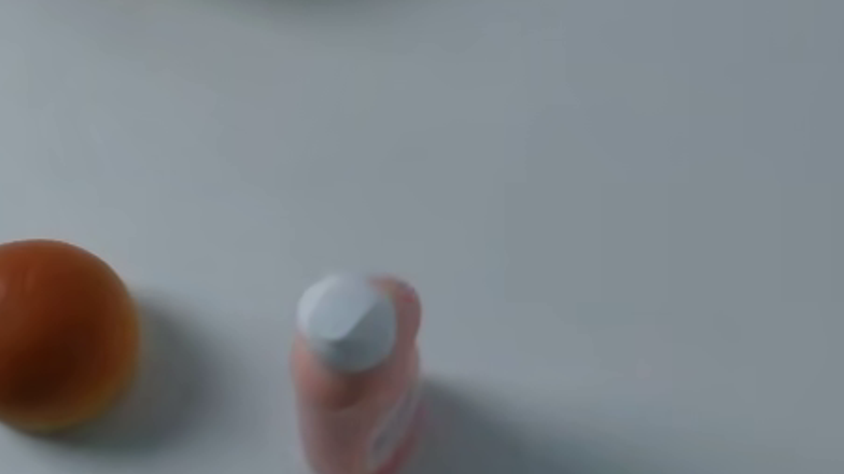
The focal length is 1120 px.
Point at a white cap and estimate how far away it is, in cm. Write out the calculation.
Location: (344, 314)
Opposite edges: (297, 324), (394, 324)
Size in pixels = 394 - 297 = 97 px
Physical size ≈ 2.6 cm
Depth = focal length · physical size / size in pixels = 1120 · 2.6 / 97 = 30.0 cm
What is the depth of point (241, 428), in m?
0.40
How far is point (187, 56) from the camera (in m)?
0.48
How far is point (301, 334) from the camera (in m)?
0.31
